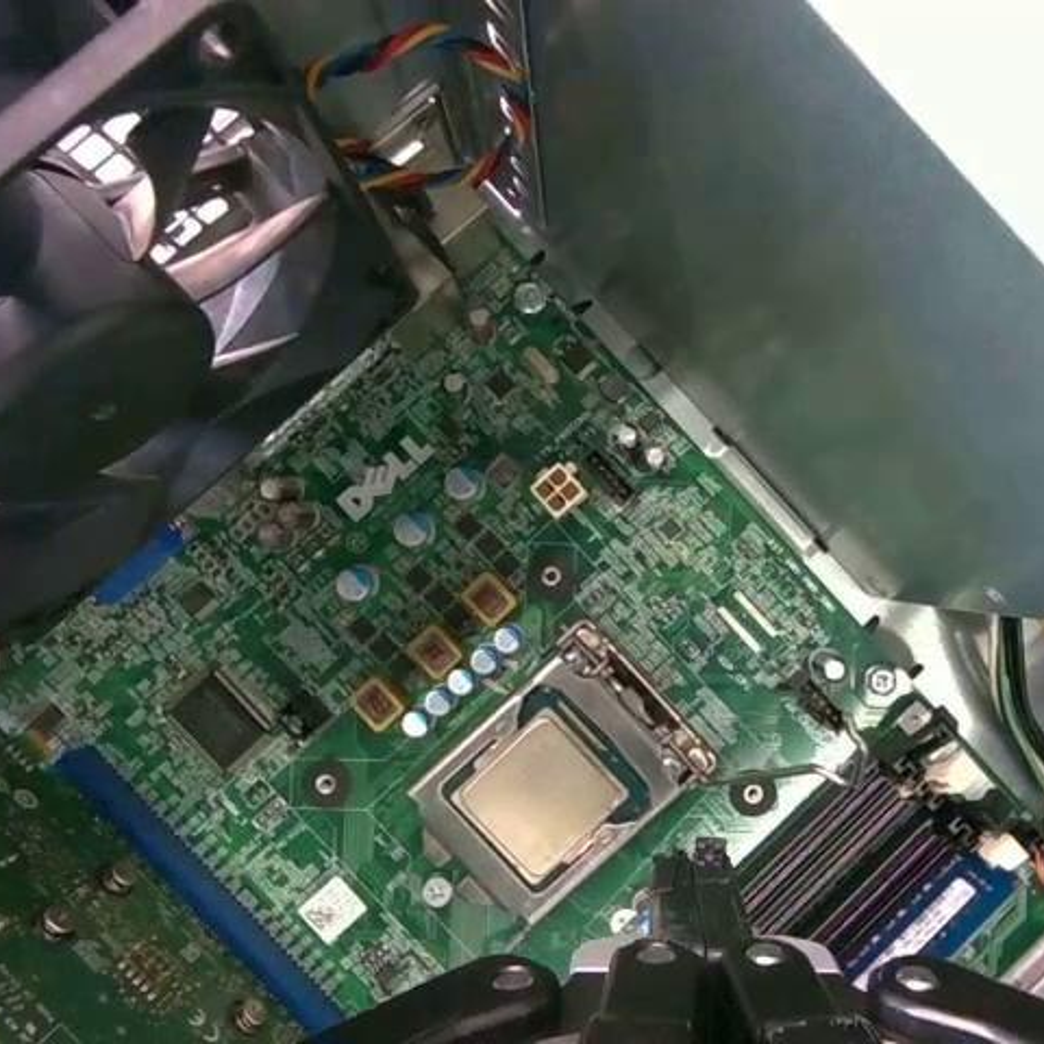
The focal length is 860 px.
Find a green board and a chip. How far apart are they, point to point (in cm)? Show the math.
Green board: pixel (681, 570), depth ≈ 22.0 cm
Chip: pixel (488, 597), depth ≈ 21.0 cm
Offset across the image ≈ 4.8 cm
Depth offset = 22.0 − 21.0 = 1.0 cm
Distance = √(offset across the image² + depth offset²) = √(4.8² + 1.0²) = 4.9 cm
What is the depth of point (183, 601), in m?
0.209
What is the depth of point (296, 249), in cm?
14.4
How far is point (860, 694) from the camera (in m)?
0.222
